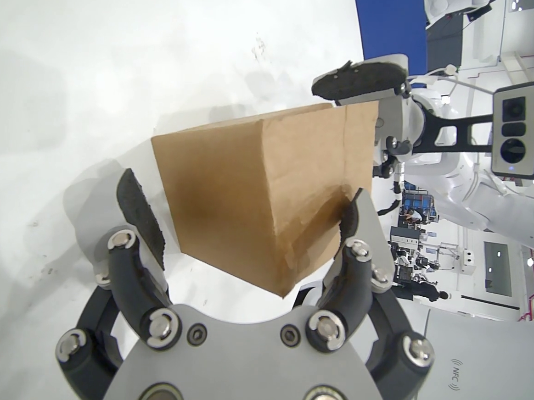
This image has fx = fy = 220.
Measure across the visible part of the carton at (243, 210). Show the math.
Physical size: about 12.8 cm
Endpoints: (173, 223), (371, 187)
Apparent size = sqrt((371 - 173)^2 + (223 - 187)^2) = 201 px
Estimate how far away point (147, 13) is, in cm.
12.3
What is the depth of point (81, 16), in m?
0.10
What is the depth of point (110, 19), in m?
0.11
